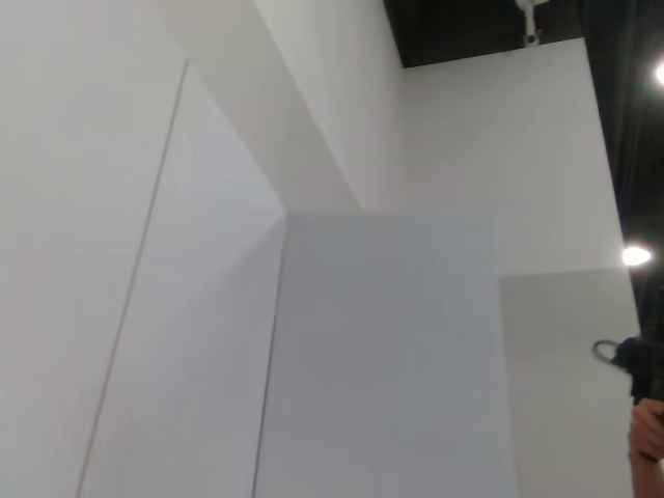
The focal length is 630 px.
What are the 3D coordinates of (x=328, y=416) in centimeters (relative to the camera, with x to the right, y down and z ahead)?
(0.5, 26.4, 101.4)

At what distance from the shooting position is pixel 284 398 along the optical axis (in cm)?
104.2

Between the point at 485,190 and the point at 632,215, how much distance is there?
8.900 ft

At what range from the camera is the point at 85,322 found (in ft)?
2.16

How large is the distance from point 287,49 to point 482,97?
1430 millimetres

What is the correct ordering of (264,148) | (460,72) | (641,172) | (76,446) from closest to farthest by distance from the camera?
1. (76,446)
2. (264,148)
3. (460,72)
4. (641,172)

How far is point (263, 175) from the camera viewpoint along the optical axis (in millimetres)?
1155

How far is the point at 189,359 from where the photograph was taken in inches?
33.07

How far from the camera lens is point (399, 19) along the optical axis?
270.5cm

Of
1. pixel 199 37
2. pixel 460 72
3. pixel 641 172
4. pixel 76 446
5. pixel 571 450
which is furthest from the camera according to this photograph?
pixel 641 172

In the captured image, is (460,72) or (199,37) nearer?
(199,37)

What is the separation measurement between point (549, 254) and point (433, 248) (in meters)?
1.13

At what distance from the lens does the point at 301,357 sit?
42.28 inches

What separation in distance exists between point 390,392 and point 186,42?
0.62 m

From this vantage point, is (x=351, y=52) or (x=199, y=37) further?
(x=351, y=52)

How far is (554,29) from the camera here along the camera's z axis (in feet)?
8.79

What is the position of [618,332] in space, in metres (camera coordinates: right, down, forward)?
(0.877, 0.241, 1.904)

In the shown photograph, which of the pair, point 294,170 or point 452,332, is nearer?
point 452,332

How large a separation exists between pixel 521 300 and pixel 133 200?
1585 mm

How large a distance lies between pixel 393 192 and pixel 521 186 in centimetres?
46.1

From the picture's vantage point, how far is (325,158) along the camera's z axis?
62.31 inches

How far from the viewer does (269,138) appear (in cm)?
122.5

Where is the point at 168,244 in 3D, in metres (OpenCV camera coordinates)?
(-0.203, -0.010, 0.823)
